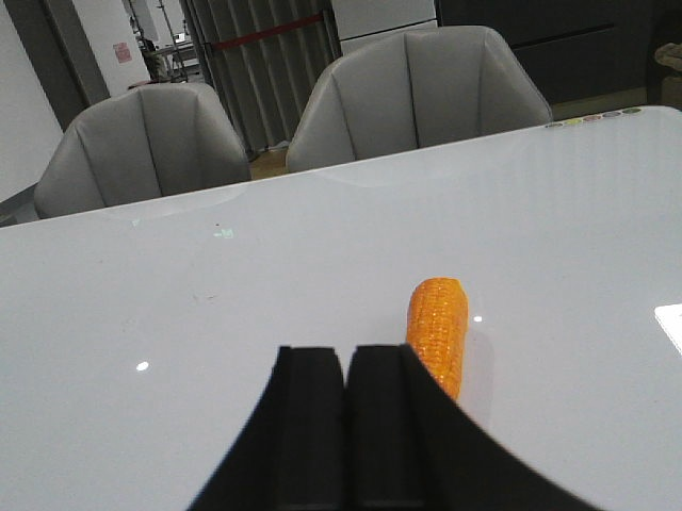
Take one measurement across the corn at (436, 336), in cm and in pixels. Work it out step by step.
Actual size ~ 3.9 cm
Edges: (407, 333), (463, 339)
Size in the image = sqrt((463 - 407)**2 + (339 - 333)**2) = 56 px
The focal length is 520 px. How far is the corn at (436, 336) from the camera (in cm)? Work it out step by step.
Depth = focal length * actual size / size in the image = 520 * 3.9 / 56 = 36.2 cm
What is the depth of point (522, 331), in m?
0.40
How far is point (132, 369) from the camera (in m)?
0.47
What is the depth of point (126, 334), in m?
0.54
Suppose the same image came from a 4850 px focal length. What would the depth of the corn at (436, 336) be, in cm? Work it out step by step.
Depth = focal length * actual size / size in the image = 4850 * 3.9 / 56 = 337.8 cm
